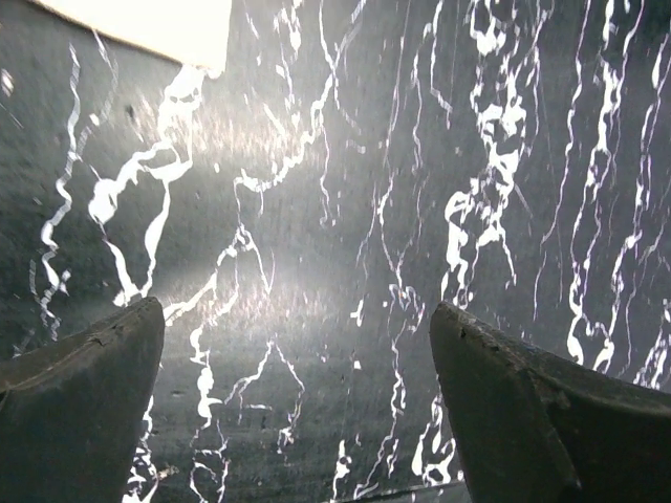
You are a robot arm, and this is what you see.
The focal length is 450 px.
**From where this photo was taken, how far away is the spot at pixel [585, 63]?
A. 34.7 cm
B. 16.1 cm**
A

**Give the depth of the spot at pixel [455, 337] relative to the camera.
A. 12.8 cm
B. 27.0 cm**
A

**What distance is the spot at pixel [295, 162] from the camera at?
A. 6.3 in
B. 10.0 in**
B

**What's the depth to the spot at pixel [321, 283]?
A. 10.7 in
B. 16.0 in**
A

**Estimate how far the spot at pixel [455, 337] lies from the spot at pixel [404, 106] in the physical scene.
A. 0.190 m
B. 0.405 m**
A

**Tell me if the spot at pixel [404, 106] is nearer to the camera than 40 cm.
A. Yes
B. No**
A

